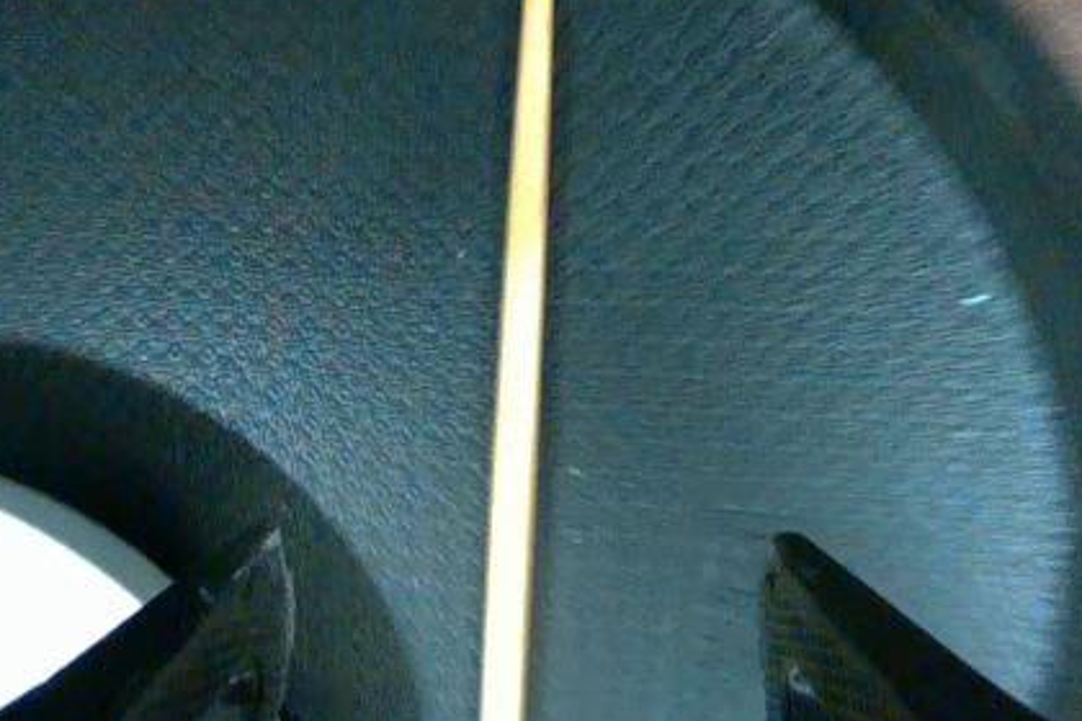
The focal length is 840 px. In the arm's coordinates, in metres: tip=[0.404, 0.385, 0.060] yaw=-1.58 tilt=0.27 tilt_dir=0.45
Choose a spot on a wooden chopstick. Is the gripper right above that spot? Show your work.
Wooden chopstick: pixel (513, 462)
Spot straight below the gripper: (552, 391)
Offset right in the image ≈ -0.007 m
Offset up in the image ≈ -0.014 m
Image right, in the arm's axes = (cos(yaw), sin(yaw)) = (cos(-1.58), sin(-1.58)) = (-0.009, -1.000)
Image up, in the arm's axes = (-sin(yaw), cos(yaw)) = (1.000, -0.009)
Move = offset right · image right + offset up · image up = -0.007 · (-0.009, -1.000) + (-0.014) · (1.000, -0.009) = (-0.014, 0.007) m
Target = tip + move = (0.404, 0.385) + (-0.014, 0.007) = (0.390, 0.392) m
Distance to move = √((-0.014)² + 0.007²) = 0.016 m
Lined up (within 0.02 m)? 0.016 < 0.02, so yes
